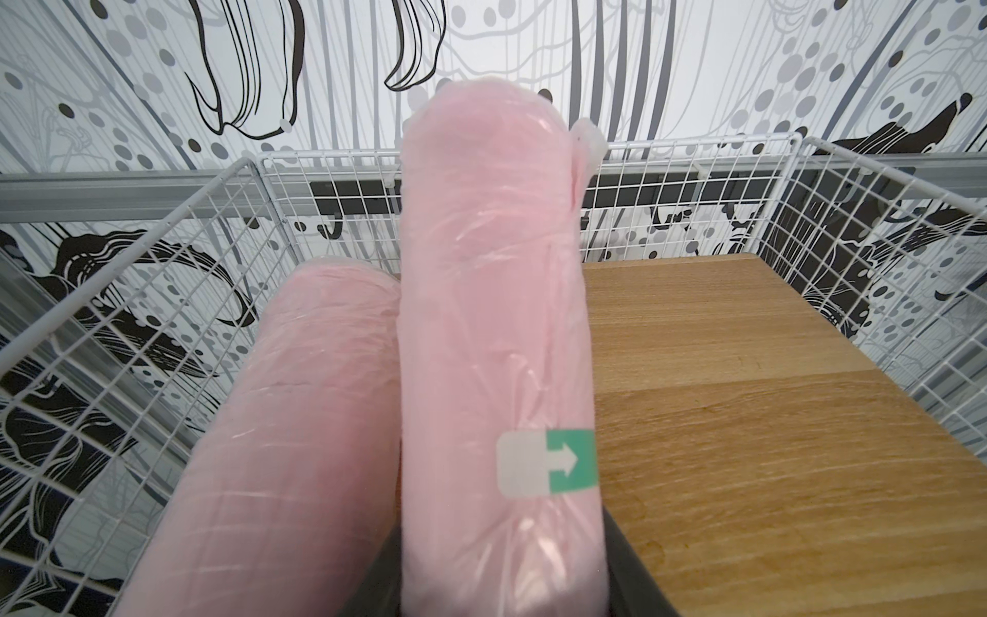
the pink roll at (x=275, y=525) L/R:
Left
